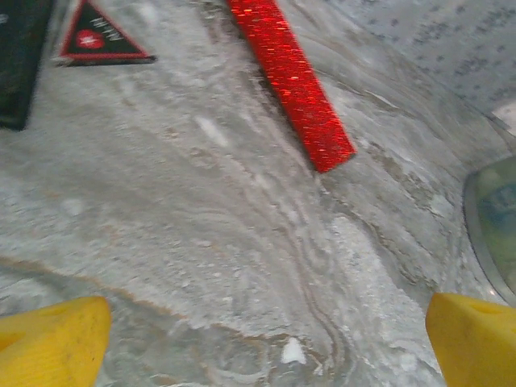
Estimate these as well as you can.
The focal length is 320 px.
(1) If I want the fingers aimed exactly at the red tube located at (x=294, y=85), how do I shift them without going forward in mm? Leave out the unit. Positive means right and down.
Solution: (+25, -38)
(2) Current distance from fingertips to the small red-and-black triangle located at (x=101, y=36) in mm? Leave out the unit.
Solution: 223
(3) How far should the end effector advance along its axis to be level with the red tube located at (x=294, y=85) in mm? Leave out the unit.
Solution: 224
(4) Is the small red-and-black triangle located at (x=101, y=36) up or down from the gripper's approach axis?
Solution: up
